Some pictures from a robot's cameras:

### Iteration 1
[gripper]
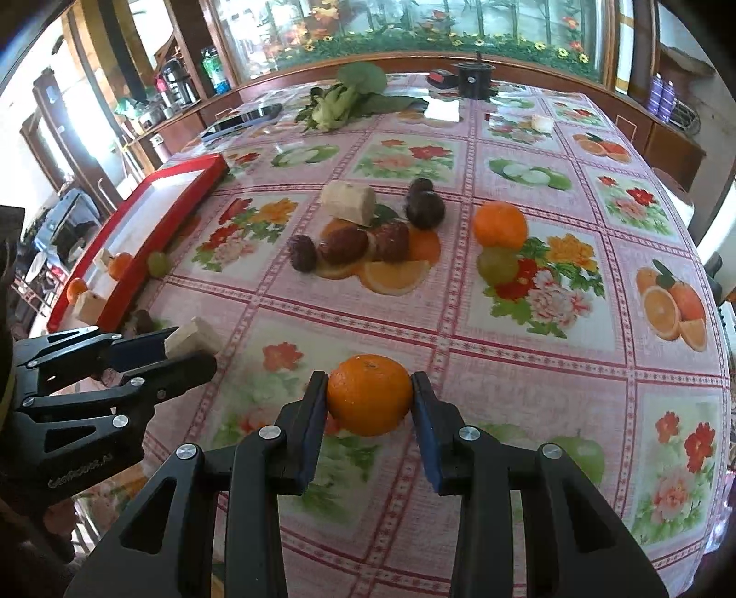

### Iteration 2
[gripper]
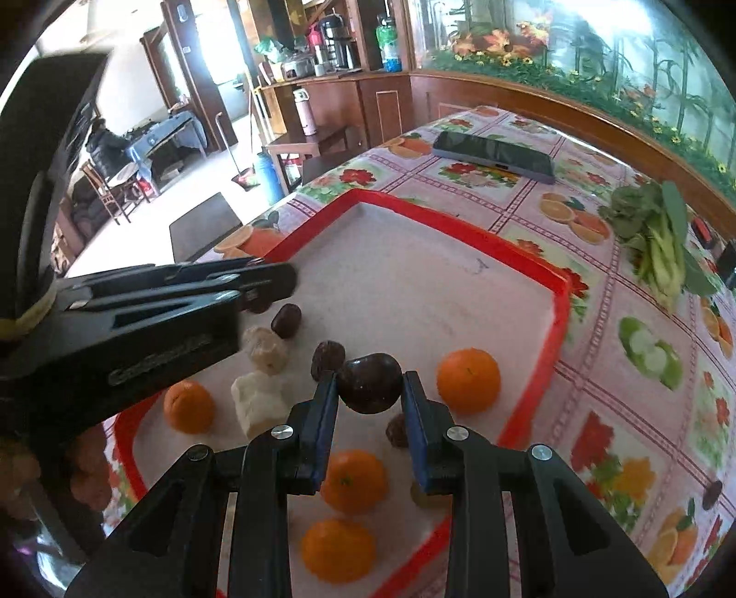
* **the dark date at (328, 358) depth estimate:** 6 inches
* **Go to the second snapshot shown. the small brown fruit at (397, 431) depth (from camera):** 5 inches
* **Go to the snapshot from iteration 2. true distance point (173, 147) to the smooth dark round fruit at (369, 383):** 169 inches
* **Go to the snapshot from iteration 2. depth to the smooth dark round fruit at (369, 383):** 4 inches
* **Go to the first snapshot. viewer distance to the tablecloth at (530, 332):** 5 inches
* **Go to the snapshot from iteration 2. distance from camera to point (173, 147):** 107 inches
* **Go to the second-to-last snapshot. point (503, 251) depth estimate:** 6 inches
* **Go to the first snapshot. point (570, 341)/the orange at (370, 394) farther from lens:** point (570, 341)
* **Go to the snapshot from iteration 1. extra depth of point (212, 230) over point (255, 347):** 3 inches
